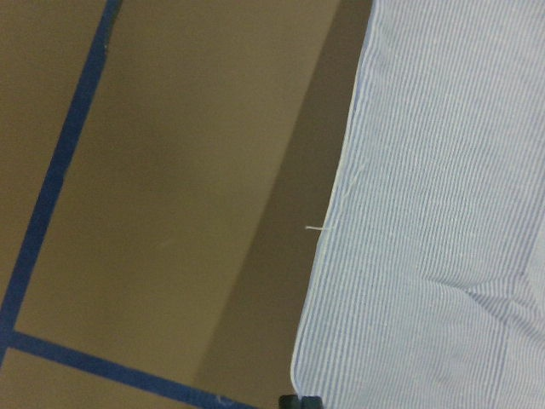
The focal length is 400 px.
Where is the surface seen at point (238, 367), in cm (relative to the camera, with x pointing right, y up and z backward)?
(-1.9, -8.6, -21.1)

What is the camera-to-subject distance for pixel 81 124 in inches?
8.02

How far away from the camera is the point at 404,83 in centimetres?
21.0

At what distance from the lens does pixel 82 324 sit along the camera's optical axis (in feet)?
0.68

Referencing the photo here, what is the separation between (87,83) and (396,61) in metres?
0.16

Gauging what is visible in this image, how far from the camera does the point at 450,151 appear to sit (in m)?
0.21

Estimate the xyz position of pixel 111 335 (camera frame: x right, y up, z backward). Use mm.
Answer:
(-84, -67, -207)

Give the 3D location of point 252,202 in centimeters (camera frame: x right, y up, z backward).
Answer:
(-1.1, 0.2, -21.0)

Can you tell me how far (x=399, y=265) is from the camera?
0.697ft

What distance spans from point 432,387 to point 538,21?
0.21m

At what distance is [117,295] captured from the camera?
0.679 ft

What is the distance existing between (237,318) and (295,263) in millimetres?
43

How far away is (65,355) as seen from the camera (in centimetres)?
20.6

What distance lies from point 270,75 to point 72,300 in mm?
156

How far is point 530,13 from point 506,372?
0.647 ft

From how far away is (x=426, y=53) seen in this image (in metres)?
0.21

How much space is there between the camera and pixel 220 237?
209 mm

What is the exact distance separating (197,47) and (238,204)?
84mm
